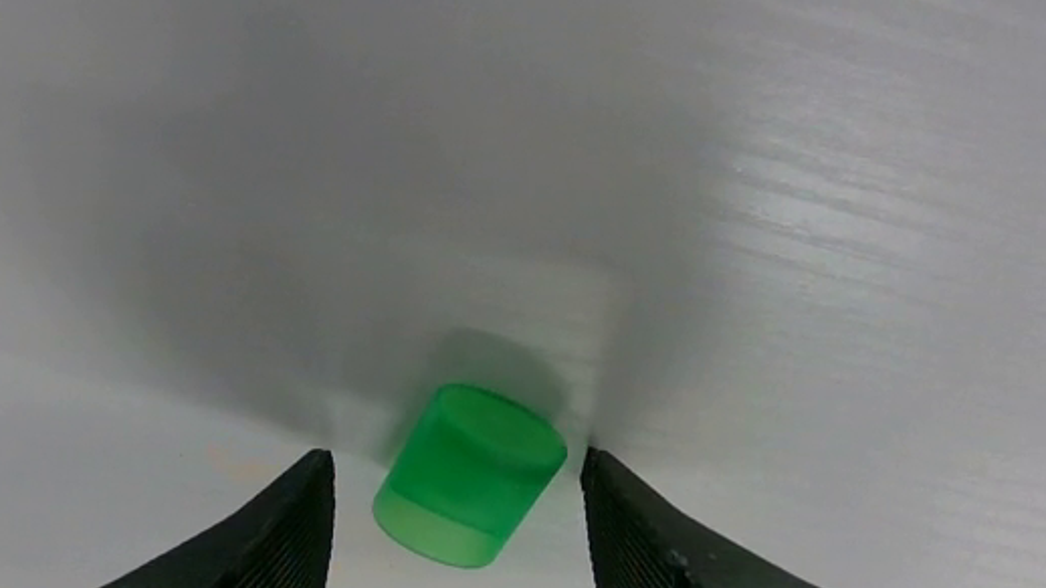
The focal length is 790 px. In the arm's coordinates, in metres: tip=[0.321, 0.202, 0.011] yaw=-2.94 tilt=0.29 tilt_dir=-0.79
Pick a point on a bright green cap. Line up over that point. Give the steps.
Bright green cap: pixel (477, 461)
Going straight down, the gripper lands at: (456, 463)
Offset right in the picture ≈ 0.005 m
Offset up in the picture ≈ 0.009 m
Picture right, in the arm's axes = (cos(yaw), sin(yaw)) = (cos(-2.94), sin(-2.94)) = (-0.980, -0.200)
Picture up, in the arm's axes = (-sin(yaw), cos(yaw)) = (0.200, -0.980)
Move = offset right · picture right + offset up · picture up = 0.005 · (-0.980, -0.200) + 0.009 · (0.200, -0.980) = (-0.003, -0.010) m
New position = tip + move = (0.321, 0.202) + (-0.003, -0.010) = (0.318, 0.192) m
Length of the move = √((-0.003)² + (-0.010)²) = 0.010 m
Lined up before the move (within 0.02 m)? 0.010 < 0.02, so yes
